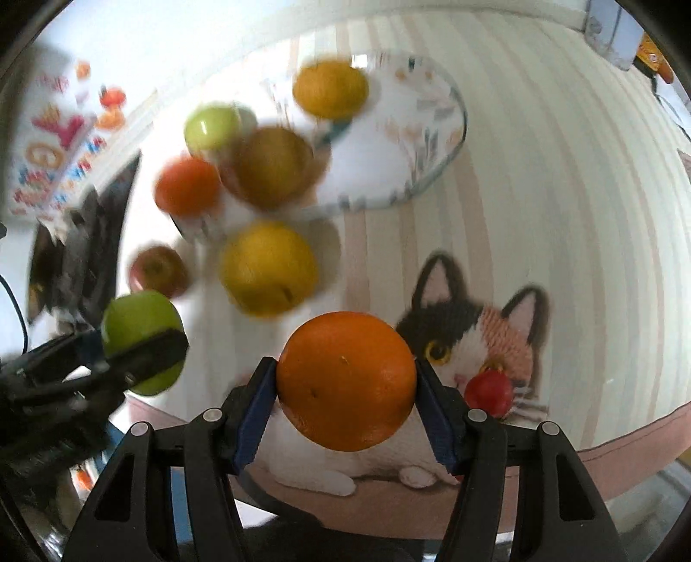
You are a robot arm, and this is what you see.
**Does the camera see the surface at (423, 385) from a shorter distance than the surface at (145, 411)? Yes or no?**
yes

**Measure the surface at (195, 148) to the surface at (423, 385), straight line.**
That's roughly 0.261 metres.

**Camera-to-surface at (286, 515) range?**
Its depth is about 0.179 metres.

